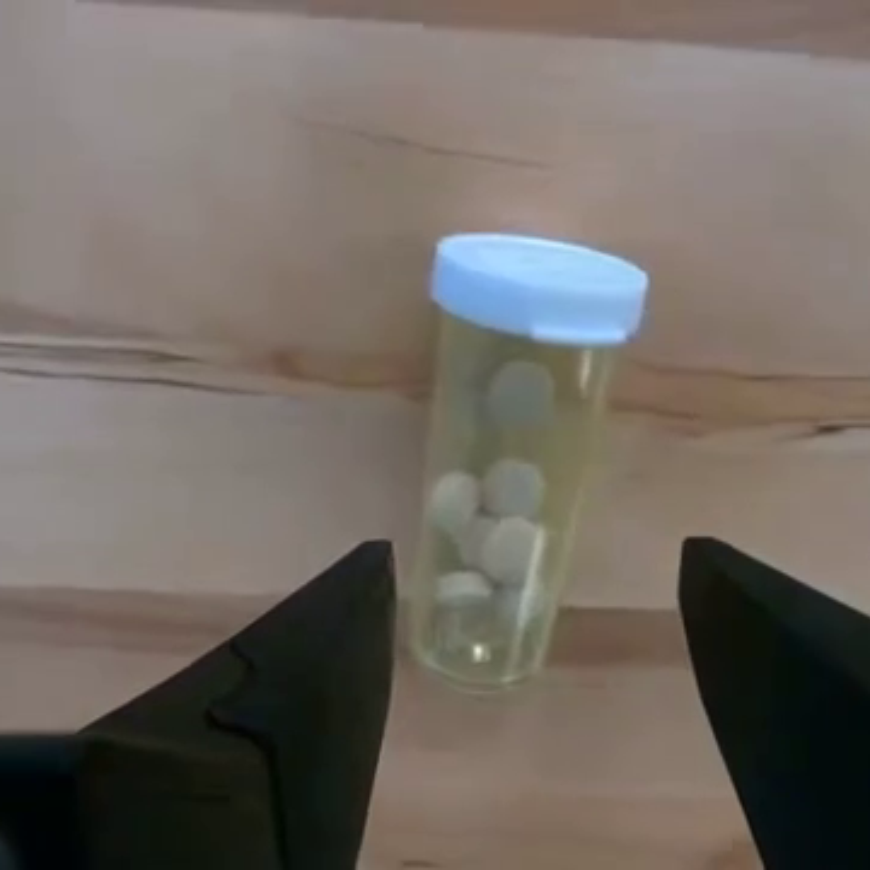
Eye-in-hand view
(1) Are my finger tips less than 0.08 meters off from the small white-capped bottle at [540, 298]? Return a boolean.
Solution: True
